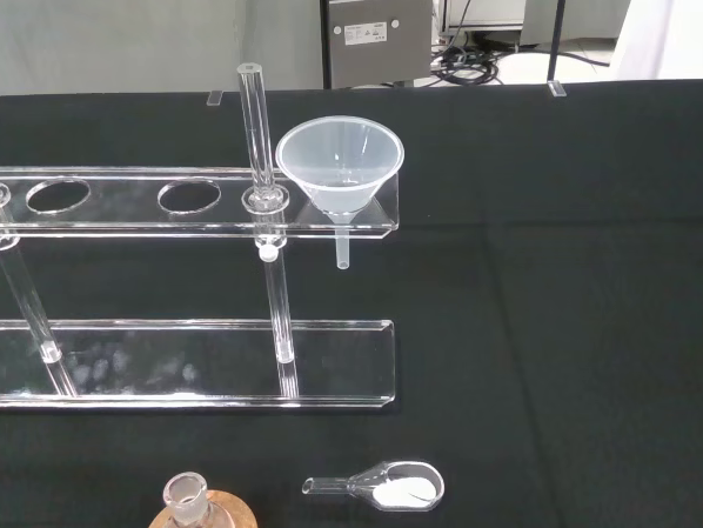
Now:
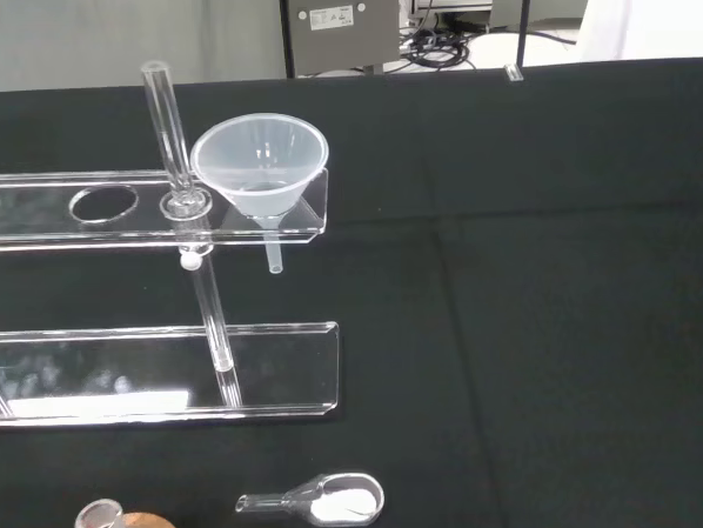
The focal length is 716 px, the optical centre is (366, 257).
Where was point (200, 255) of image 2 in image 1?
[277, 248]
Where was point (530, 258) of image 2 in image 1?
[577, 265]
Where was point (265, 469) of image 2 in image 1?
[326, 456]
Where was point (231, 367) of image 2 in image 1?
[291, 359]
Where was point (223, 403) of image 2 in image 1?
[283, 393]
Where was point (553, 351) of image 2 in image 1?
[602, 354]
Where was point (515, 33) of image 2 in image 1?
[545, 53]
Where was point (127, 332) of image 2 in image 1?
[191, 323]
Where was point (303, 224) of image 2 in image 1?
[376, 220]
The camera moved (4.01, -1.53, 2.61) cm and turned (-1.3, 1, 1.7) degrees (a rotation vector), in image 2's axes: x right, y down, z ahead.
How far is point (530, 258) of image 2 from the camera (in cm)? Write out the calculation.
Same point in image 1: (577, 265)
Lens distortion: small
Without the rotation = (577, 265) rotated by (1.3, -1, -1.7) degrees = (563, 243)
Shift in x = 563 − 530 = 33 px
Pixels from centre = 563 − 366 = 197 px
Depth = (focal length × move right − pixels from centre × move ahead) / shift = (716 × 4.01 − 197 × 2.61) / 33 = (2871.16 − 514.17) / 33 = 2356.99 / 33 = 71.4 cm
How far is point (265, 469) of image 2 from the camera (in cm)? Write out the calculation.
Same point in image 1: (326, 456)
Lens distortion: small
Without the rotation = (326, 456) rotated by (1.3, -1, -1.7) degrees = (319, 440)
Shift in x = 319 − 265 = 54 px
Pixels from centre = 319 − 366 = -47 px
Depth = (focal length × move right − pixels from centre × move ahead) / shift = (716 × 4.01 − (-47) × 2.61) / 54 = (2871.16 − (-122.67)) / 54 = 2993.83 / 54 = 55.4 cm
